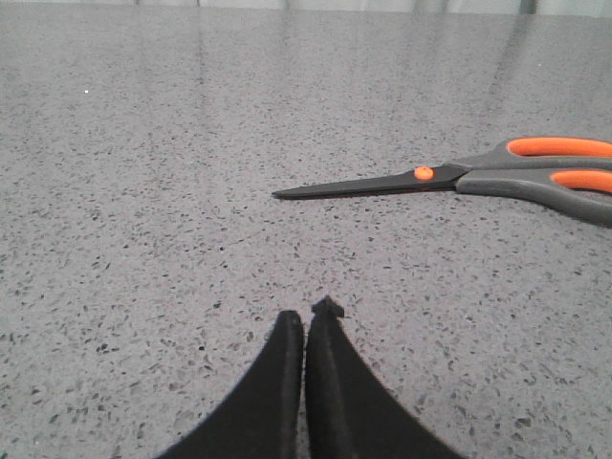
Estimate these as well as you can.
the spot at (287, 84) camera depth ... 376 millimetres
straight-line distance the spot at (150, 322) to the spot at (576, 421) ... 145 millimetres
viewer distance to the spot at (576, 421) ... 147 millimetres
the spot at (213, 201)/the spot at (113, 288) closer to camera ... The spot at (113, 288)
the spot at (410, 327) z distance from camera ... 176 millimetres
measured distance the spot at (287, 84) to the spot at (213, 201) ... 171 millimetres
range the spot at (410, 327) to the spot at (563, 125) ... 230 millimetres
